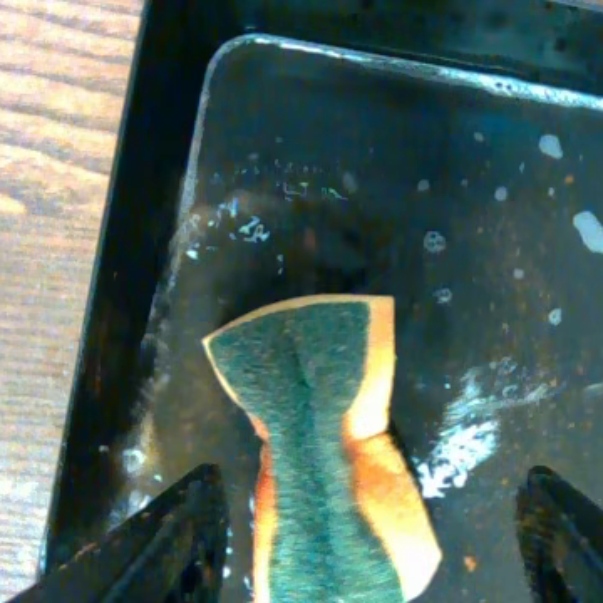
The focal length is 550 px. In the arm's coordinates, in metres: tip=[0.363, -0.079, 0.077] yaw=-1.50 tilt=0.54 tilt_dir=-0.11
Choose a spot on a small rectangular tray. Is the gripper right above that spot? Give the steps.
Small rectangular tray: at (471, 245)
Going straight down, the gripper lands at: (349, 441)
Offset right in the image ≈ 0.042 m
Offset up in the image ≈ 0.059 m
Image right, in the arm's axes = (cos(yaw), sin(yaw)) = (cos(-1.50), sin(-1.50)) = (0.071, -0.997)
Image up, in the arm's axes = (-sin(yaw), cos(yaw)) = (0.997, 0.071)
Move = offset right * image right + offset up * image up = 0.042 * (0.071, -0.997) + 0.059 * (0.997, 0.071) = (0.062, -0.038) m
Target = tip + move = (0.363, -0.079) + (0.062, -0.038) = (0.425, -0.117) m
Length of the move = sqrt(0.062^2 + (-0.038)^2) = 0.073 m
Lined up (within 0.02 m)? 0.073 >= 0.02, so no
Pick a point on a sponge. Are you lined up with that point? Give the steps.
Sponge: at (304, 354)
Going straight down, the gripper lands at: (349, 441)
Offset right in the image ≈ -0.012 m
Offset up in the image ≈ 0.023 m
Image right, in the arm's axes = (cos(yaw), sin(yaw)) = (cos(-1.50), sin(-1.50)) = (0.071, -0.997)
Image up, in the arm's axes = (-sin(yaw), cos(yaw)) = (0.997, 0.071)
Move = offset right * image right + offset up * image up = -0.012 * (0.071, -0.997) + 0.023 * (0.997, 0.071) = (0.022, 0.014) m
Target = tip + move = (0.363, -0.079) + (0.022, 0.014) = (0.385, -0.065) m
Length of the move = sqrt(0.022^2 + 0.014^2) = 0.026 m
Lined up (within 0.02 m)? 0.026 >= 0.02, so no
